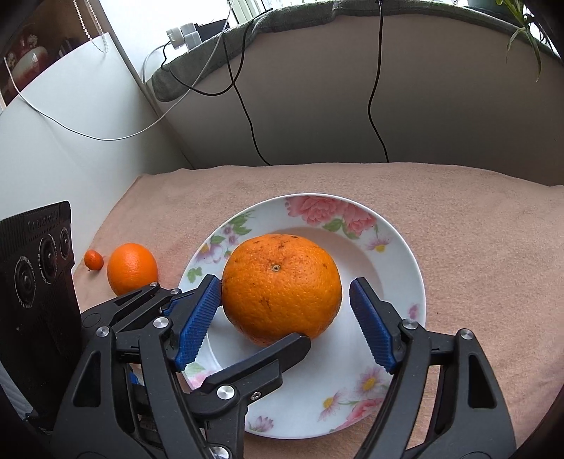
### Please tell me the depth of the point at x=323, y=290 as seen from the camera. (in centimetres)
Its depth is about 10.5 centimeters.

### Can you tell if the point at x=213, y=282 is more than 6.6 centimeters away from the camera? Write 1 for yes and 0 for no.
1

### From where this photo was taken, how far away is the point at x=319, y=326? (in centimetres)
The point at x=319, y=326 sits about 10.3 centimeters away.

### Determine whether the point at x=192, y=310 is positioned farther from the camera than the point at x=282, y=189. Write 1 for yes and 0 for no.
0

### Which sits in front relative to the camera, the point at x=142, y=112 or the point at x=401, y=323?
I'd say the point at x=401, y=323.

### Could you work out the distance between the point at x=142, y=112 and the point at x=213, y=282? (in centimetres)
Around 52.6 centimeters.

